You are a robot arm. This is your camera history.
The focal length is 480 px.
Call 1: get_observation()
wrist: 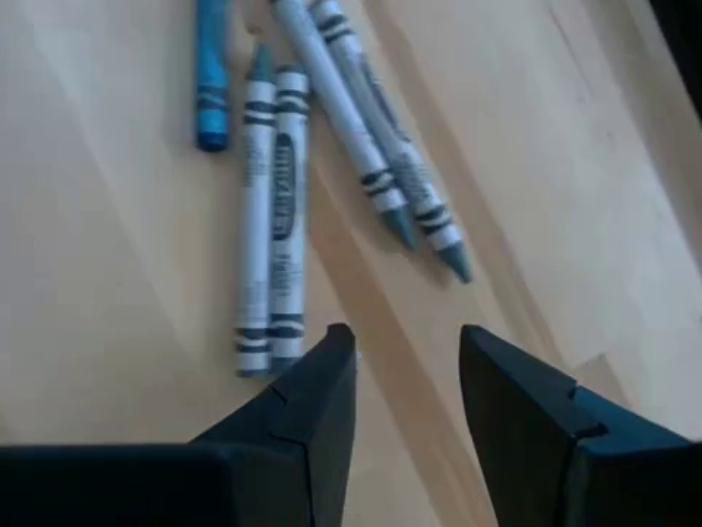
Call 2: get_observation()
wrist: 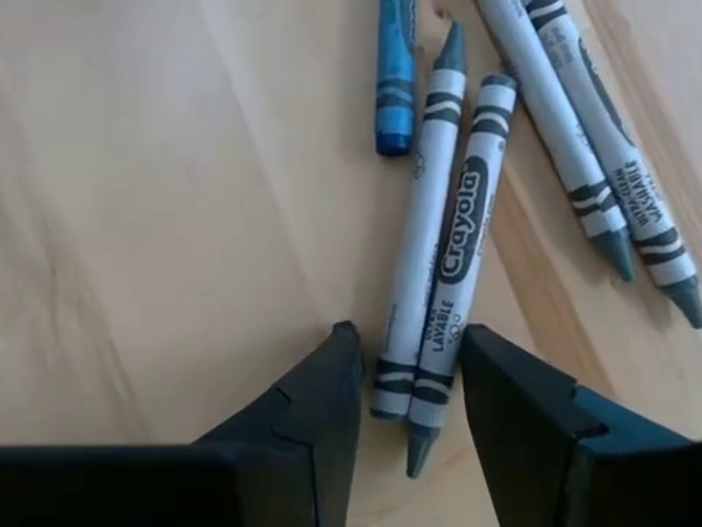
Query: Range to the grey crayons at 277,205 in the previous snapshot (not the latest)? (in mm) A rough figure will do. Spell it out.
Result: one hundred thirty-one millimetres
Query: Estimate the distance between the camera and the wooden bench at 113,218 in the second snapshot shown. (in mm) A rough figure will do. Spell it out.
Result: one hundred eleven millimetres
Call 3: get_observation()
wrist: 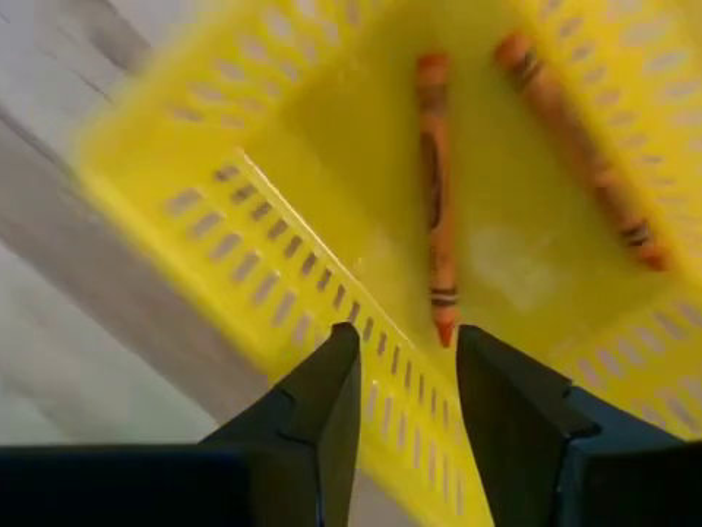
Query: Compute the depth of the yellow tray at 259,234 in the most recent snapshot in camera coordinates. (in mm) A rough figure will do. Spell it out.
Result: one hundred thirty-two millimetres
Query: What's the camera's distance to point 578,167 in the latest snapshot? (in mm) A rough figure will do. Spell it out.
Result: one hundred thirty-nine millimetres
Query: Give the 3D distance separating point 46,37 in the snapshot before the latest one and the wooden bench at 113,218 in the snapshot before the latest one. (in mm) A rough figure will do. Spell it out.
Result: forty-five millimetres
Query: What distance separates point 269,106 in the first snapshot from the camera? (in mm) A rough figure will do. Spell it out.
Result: one hundred thirty-one millimetres
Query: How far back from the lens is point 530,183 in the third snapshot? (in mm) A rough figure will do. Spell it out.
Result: one hundred forty-three millimetres
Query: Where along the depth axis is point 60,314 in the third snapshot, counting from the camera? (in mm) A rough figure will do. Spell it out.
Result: one hundred seventy-five millimetres
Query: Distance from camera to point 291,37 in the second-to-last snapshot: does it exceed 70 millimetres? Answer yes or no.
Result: yes
